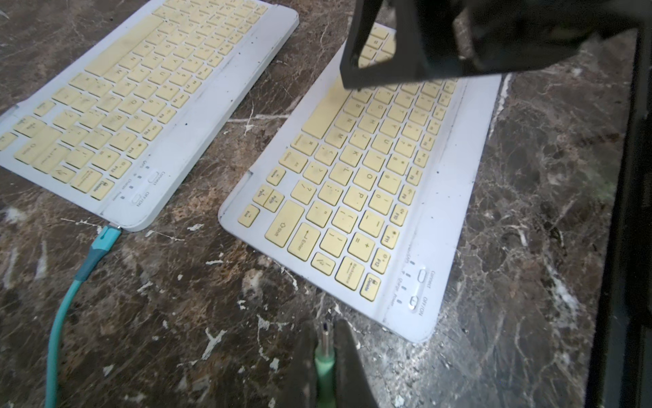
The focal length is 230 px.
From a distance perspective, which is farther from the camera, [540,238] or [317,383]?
[540,238]

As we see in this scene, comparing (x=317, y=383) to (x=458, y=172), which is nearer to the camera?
(x=317, y=383)

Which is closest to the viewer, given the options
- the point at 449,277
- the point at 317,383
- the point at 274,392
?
the point at 317,383

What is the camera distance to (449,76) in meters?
0.08

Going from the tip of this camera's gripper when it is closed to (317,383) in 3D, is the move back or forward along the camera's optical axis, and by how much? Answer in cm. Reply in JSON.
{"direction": "back", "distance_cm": 2.6}

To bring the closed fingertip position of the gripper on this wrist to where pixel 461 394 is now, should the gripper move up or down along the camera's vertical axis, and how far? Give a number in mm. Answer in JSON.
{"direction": "down", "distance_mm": 47}

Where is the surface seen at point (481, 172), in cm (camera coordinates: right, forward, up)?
(12.5, 18.0, 2.3)

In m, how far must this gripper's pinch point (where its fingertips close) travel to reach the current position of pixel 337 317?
0.04

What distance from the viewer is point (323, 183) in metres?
0.17

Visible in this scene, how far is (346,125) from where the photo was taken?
7.27 inches

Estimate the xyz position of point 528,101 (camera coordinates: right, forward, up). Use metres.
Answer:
(0.192, 0.213, 0.090)

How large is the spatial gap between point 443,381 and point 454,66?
147mm

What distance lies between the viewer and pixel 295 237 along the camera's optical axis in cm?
14.8

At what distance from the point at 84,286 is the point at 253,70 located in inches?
7.38

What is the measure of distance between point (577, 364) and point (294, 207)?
19.0 cm

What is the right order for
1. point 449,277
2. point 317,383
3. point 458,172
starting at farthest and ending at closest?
point 458,172 > point 449,277 > point 317,383

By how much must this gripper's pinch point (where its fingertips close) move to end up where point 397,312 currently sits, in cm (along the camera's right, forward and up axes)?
(4.4, 4.0, -1.0)

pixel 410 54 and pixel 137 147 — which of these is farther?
pixel 137 147

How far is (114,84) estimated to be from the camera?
0.630ft

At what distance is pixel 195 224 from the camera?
0.500 feet

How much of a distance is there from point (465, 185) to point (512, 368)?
0.360 feet

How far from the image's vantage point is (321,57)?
0.22m

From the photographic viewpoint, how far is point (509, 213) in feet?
0.55

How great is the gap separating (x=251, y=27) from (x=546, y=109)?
0.29m

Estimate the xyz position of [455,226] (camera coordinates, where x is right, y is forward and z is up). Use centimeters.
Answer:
(9.2, 15.9, -1.5)

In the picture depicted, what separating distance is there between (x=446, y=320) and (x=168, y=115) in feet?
0.79

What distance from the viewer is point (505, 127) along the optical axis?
199mm
